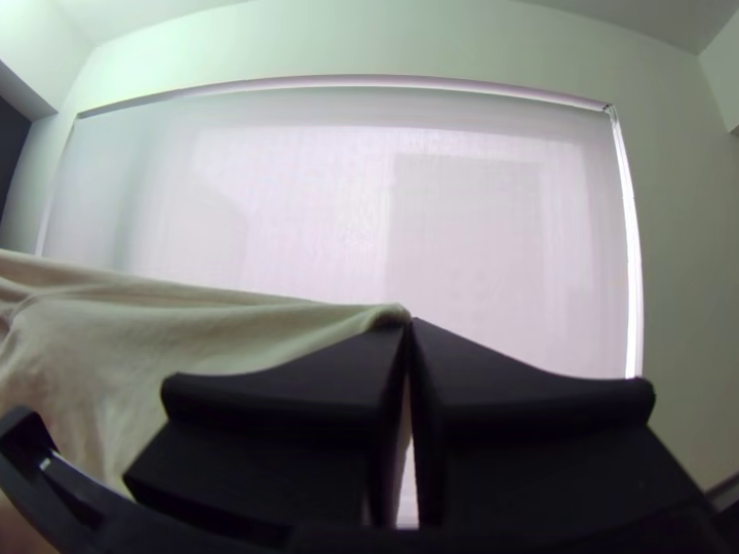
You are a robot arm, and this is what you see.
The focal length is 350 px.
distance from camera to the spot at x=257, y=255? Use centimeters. 77.2
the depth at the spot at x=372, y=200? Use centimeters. 77.1
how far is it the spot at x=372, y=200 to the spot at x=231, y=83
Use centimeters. 56.9
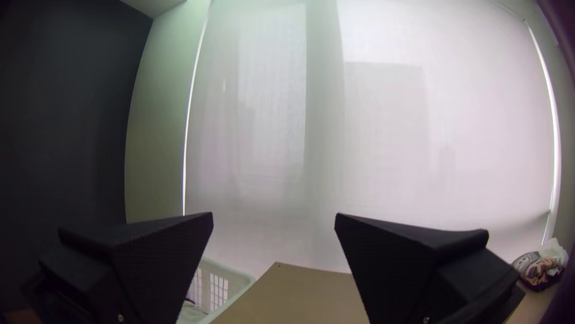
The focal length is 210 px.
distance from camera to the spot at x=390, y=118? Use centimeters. 56.2
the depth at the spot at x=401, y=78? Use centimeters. 54.3
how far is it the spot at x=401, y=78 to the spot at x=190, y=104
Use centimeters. 83.3
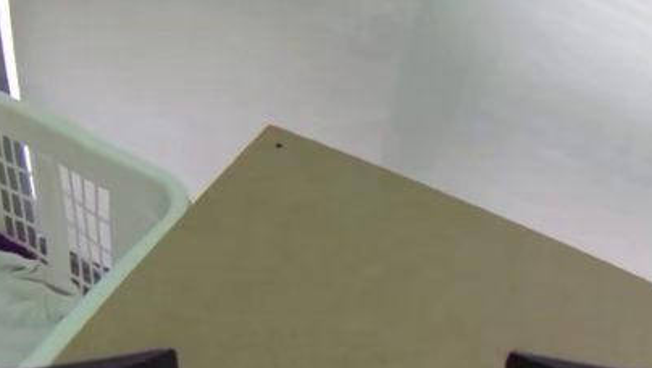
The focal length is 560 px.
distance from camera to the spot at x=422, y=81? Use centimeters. 50.7
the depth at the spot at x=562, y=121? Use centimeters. 47.8
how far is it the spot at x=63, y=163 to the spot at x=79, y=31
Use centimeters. 19.1
